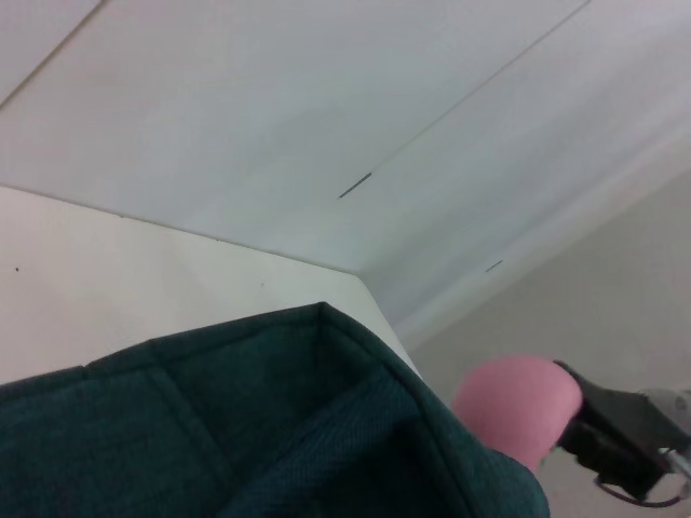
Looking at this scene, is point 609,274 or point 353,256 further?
point 609,274

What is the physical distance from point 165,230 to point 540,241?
86.9 cm

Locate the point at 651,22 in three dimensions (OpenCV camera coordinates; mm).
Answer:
(318, -244, 675)

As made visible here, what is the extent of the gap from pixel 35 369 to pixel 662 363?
49.93 inches

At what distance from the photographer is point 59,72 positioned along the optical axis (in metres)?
0.372

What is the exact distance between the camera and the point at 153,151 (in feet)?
1.545

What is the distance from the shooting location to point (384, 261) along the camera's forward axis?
0.939 meters

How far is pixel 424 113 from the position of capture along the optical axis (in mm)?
613

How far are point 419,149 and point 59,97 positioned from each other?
0.375 m

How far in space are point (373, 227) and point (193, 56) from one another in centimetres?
42.1

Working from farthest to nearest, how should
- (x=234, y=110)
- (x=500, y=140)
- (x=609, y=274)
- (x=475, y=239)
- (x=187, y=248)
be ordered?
(x=609, y=274)
(x=475, y=239)
(x=500, y=140)
(x=187, y=248)
(x=234, y=110)

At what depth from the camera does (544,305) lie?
1412 mm

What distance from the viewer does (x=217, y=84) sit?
442 mm

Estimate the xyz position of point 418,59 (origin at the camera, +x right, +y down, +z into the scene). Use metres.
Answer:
(0.064, -0.162, 0.529)

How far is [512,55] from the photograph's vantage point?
59.7cm

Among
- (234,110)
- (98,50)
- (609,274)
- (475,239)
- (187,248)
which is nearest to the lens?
(98,50)

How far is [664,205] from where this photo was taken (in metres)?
1.341

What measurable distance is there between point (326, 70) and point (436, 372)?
109.8cm

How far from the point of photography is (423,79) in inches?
21.97

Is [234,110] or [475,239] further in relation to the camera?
[475,239]

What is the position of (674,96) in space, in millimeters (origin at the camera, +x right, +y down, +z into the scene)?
(460, -227, 911)

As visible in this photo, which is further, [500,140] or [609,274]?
[609,274]
